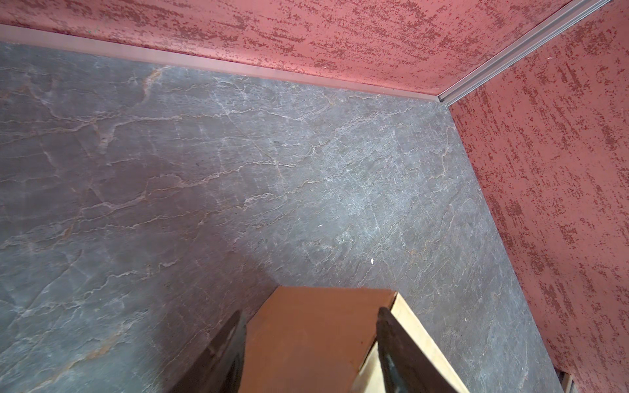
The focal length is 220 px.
farther item, pixel 505,271 vs pixel 144,123 ... pixel 505,271
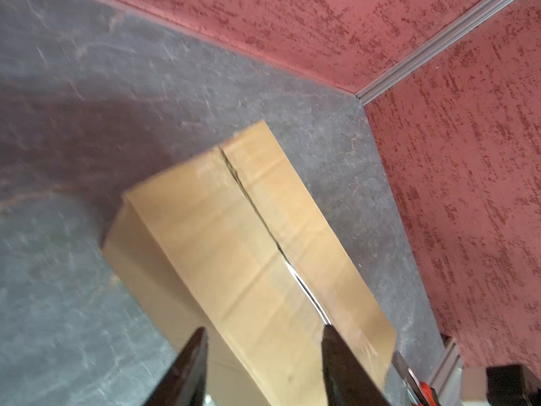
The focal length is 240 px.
farther item, pixel 309,242 vs pixel 210,77 ... pixel 210,77
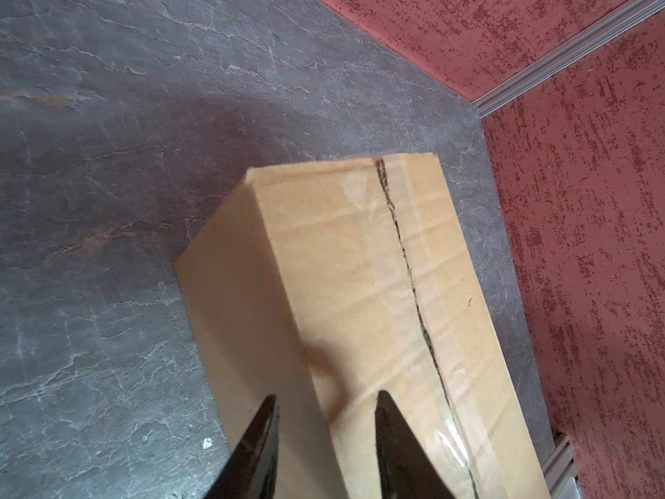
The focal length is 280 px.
farther item, pixel 506,352 vs pixel 305,55 ... pixel 506,352
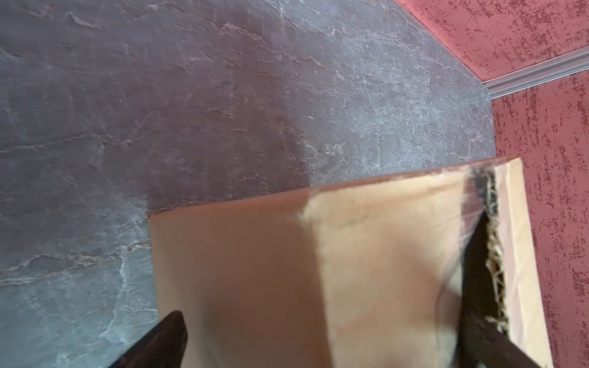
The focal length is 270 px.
farther item, pixel 51,147 vs pixel 272,116 ... pixel 272,116
